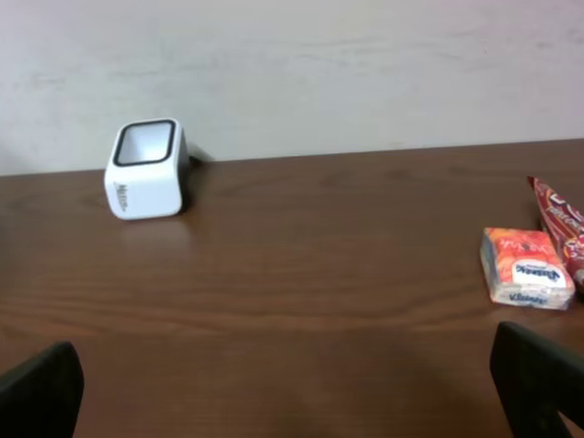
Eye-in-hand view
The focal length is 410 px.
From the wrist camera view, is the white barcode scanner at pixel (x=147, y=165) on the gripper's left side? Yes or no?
yes
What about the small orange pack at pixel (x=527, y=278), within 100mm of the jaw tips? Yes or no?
no
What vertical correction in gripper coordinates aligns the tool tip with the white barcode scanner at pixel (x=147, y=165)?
70mm down
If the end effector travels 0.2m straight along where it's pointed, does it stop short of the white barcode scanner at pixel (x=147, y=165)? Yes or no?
yes
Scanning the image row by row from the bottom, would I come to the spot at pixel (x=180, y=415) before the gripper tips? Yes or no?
yes
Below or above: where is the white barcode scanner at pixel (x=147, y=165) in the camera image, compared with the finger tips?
above
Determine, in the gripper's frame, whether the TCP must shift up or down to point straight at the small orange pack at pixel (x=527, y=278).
down
